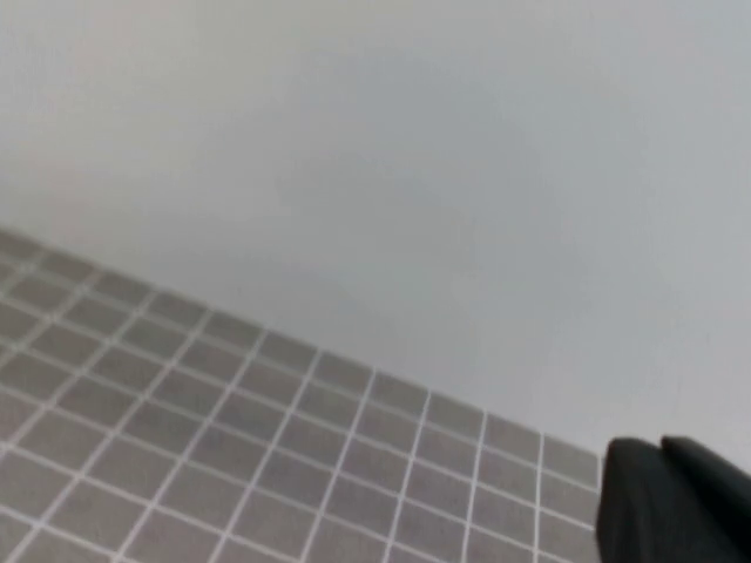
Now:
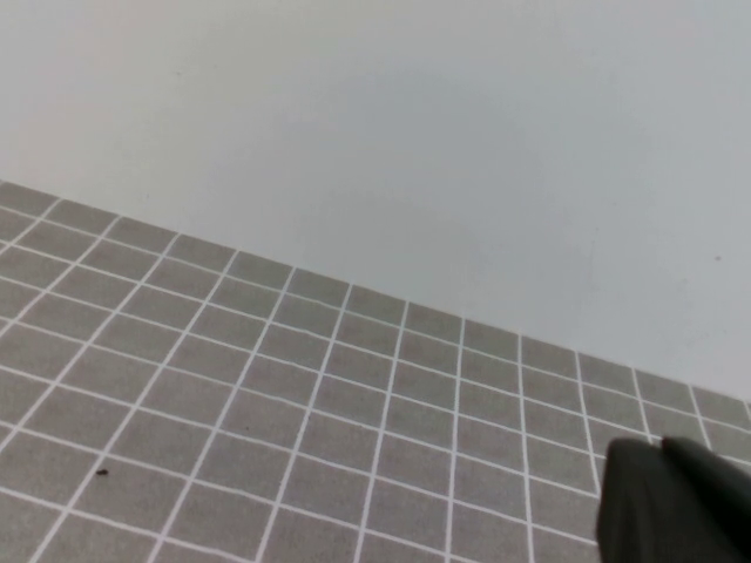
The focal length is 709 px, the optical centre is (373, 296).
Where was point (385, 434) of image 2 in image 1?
out of view
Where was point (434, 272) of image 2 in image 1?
[505, 387]
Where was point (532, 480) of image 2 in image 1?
out of view
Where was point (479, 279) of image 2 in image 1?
[551, 398]
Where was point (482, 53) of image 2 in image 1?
[569, 188]
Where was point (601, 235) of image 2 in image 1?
[683, 367]
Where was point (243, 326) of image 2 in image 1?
[313, 440]
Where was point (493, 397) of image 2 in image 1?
[563, 530]
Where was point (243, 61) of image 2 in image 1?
[328, 180]
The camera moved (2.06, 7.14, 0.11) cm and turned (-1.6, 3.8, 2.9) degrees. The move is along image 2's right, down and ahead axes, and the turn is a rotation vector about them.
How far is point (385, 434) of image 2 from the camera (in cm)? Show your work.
In image 1: out of view, so can't triangulate
Depth: about 45.4 cm
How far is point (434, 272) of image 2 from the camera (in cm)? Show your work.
In image 1: (505, 387)
Lens distortion: small
With the camera's turn undone = (505, 387) rotated by (1.6, -3.8, -2.9) degrees = (460, 361)
Disparity in y = 361 - 272 = 89 px
Pixels from centre = 361 - 296 = 65 px
Depth = (focal length * move down - pixels from centre * move ahead) / disparity = (709 * 7.14 - 65 * 0.11) / 89 = (5062.26 - 7.15) / 89 = 5055.11 / 89 = 56.8 cm
